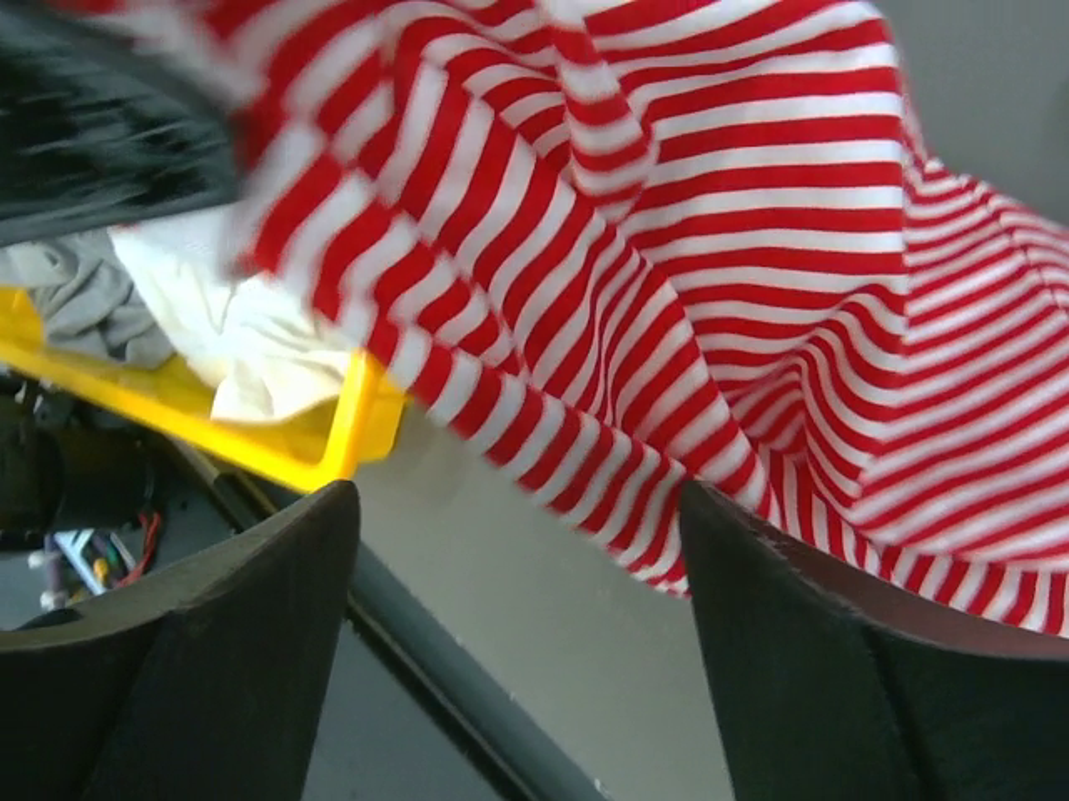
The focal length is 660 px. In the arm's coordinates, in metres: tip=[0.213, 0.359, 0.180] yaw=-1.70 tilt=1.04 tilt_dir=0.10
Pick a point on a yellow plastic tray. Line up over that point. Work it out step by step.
Yellow plastic tray: at (313, 449)
Where the gripper would land: (652, 492)
Offset right in the image ≈ -0.163 m
Offset up in the image ≈ 0.020 m
Image right, in the arm's axes = (cos(yaw), sin(yaw)) = (cos(-1.70), sin(-1.70)) = (-0.129, -0.992)
Image up, in the arm's axes = (-sin(yaw), cos(yaw)) = (0.992, -0.129)
Move = offset right × image right + offset up × image up = -0.163 × (-0.129, -0.992) + 0.020 × (0.992, -0.129) = (0.041, 0.159) m
New position = tip + move = (0.213, 0.359) + (0.041, 0.159) = (0.254, 0.518) m
Distance to move = √(0.041² + 0.159²) = 0.164 m
Lined up before the move (within 0.02 m)? 0.164 ≥ 0.02, so no
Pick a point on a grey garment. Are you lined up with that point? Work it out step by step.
Grey garment: at (87, 301)
Where the gripper would land: (652, 492)
Offset right in the image ≈ -0.354 m
Offset up in the image ≈ 0.118 m
Image right, in the arm's axes = (cos(yaw), sin(yaw)) = (cos(-1.70), sin(-1.70)) = (-0.129, -0.992)
Image up, in the arm's axes = (-sin(yaw), cos(yaw)) = (0.992, -0.129)
Move = offset right × image right + offset up × image up = -0.354 × (-0.129, -0.992) + 0.118 × (0.992, -0.129) = (0.163, 0.336) m
New position = tip + move = (0.213, 0.359) + (0.163, 0.336) = (0.376, 0.695) m
Distance to move = √(0.163² + 0.336²) = 0.373 m
Lined up (within 0.02 m)? 0.373 ≥ 0.02, so no
